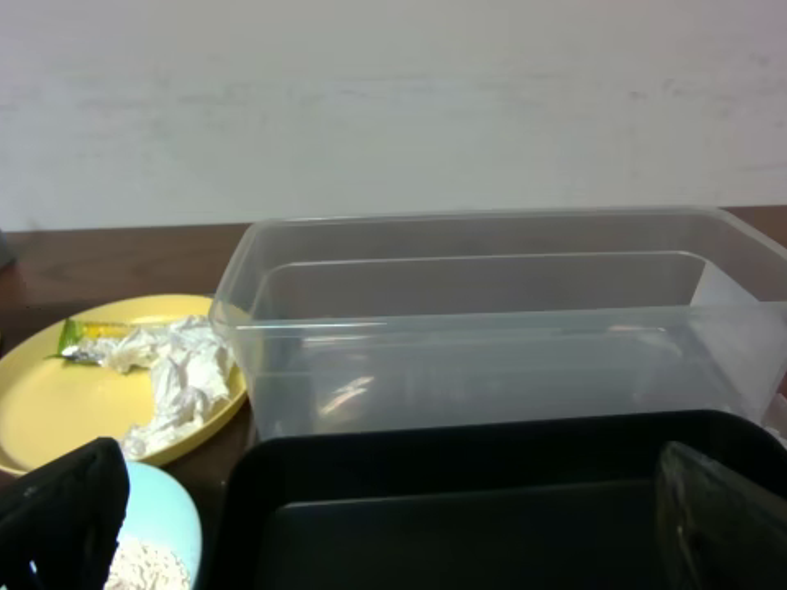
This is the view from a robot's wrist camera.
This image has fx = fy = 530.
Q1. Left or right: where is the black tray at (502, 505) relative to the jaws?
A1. right

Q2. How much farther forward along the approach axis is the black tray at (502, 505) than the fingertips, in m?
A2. about 0.134 m

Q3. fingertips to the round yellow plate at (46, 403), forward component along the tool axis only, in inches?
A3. about 8.6 in

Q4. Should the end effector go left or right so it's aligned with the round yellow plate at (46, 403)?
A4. left

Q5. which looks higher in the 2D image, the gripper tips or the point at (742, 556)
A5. the gripper tips

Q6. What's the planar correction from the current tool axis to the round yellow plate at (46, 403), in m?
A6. left 0.227 m, then down 0.145 m

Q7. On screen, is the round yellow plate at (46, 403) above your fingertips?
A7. yes

